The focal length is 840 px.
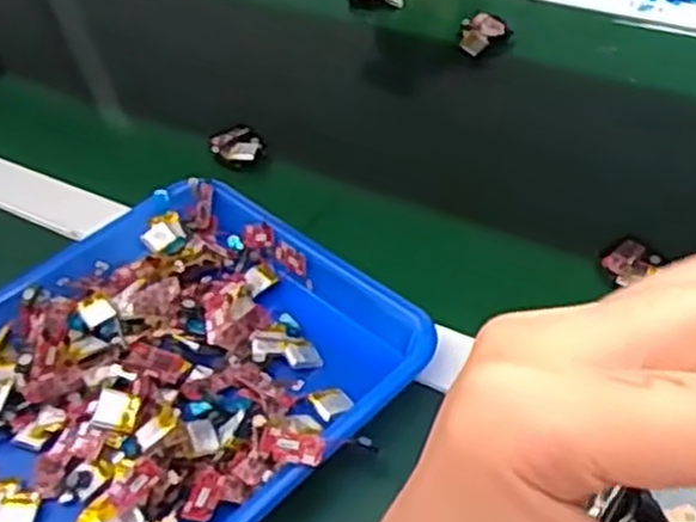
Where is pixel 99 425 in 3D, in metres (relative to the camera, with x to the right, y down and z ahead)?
(-0.126, 0.085, 0.478)

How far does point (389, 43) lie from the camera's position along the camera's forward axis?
141.8 cm

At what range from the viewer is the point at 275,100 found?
144.2cm

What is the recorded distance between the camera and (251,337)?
50.3 cm

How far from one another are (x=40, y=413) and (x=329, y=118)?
1038 mm

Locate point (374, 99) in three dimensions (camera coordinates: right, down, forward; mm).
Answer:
(52, -286, 1481)

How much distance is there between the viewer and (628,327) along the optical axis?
6.00 inches

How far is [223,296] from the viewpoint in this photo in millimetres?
531

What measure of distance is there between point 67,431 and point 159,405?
1.92 inches

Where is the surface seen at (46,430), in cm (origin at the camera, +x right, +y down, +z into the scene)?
(-16.2, 9.2, 50.9)

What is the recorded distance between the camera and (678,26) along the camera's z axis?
717 millimetres

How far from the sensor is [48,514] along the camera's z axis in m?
0.479

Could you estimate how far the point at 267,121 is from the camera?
57.56 inches

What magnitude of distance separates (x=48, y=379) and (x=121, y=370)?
0.177 ft

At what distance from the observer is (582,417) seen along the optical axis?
132 millimetres
